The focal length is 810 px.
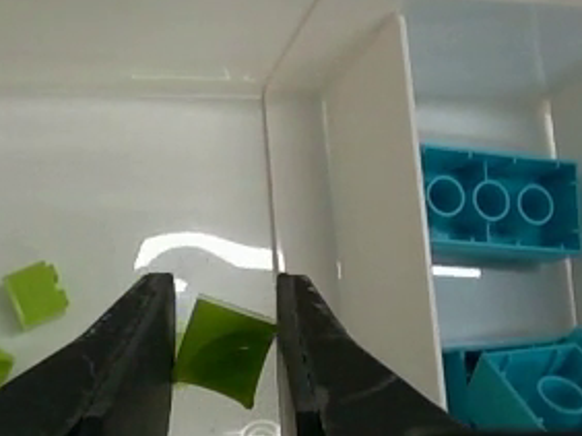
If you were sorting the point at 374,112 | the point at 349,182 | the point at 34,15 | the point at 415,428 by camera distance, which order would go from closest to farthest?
the point at 415,428 → the point at 34,15 → the point at 374,112 → the point at 349,182

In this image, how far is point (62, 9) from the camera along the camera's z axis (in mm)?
199

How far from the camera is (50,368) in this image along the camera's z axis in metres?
0.097

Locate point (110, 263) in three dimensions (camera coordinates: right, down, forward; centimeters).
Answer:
(-5.6, 1.4, 24.7)

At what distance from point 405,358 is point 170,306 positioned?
0.323 ft

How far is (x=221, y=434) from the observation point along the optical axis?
24.8cm

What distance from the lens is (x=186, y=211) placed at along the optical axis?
0.841 ft

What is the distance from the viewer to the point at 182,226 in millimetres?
255

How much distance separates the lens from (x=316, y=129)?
27.1cm

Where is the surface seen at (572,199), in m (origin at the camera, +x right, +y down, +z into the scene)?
(0.092, -0.006, 0.265)

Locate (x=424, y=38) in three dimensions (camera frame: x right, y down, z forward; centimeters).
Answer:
(3.9, -5.2, 23.5)

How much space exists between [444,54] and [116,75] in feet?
0.327

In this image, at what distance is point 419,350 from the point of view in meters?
0.206

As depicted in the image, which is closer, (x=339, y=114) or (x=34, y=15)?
(x=34, y=15)

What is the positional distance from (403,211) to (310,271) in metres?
0.056

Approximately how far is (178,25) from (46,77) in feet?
0.166

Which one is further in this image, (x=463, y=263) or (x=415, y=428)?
(x=463, y=263)

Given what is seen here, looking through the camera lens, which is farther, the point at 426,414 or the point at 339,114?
the point at 339,114

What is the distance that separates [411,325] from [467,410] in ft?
0.095

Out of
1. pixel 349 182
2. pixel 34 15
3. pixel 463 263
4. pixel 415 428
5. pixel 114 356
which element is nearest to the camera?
pixel 415 428

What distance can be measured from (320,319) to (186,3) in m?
0.114

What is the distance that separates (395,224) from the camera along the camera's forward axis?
218 millimetres

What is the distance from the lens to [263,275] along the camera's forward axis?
0.851 ft
